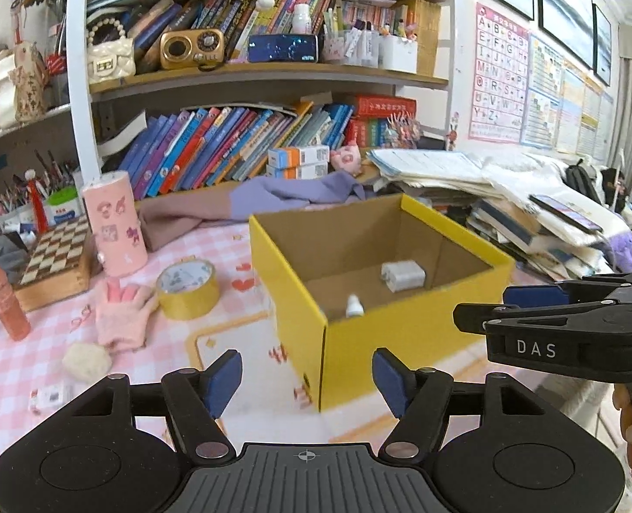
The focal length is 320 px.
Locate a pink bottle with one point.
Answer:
(1, 299)

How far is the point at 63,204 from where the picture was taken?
591 mm

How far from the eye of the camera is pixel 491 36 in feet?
3.637

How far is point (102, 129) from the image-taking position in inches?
27.96

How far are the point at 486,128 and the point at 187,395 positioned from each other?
169.5 centimetres

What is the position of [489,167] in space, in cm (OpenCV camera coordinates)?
(36.5, -19.3, 59.6)

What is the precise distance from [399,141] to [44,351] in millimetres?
930

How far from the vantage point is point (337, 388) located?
0.278 metres

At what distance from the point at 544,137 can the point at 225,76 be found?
6.424 feet

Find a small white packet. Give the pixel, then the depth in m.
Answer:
(49, 397), 0.246 m

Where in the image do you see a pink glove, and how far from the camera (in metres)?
(123, 314), 0.376 metres

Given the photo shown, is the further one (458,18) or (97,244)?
(458,18)

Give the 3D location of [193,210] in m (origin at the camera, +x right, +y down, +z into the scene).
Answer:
(-0.247, -0.096, 0.621)

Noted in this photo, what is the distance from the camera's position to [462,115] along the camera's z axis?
125.9cm

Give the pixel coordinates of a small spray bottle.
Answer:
[354, 306]

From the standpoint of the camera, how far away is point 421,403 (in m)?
0.077

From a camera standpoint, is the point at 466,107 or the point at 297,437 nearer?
the point at 297,437

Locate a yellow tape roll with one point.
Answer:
(187, 288)

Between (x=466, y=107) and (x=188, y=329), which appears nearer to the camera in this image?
(x=188, y=329)

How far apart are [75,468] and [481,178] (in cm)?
80.2

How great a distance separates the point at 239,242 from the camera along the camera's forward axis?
593 millimetres

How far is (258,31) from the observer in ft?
2.050

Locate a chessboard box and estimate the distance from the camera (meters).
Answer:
(54, 260), 0.437 meters
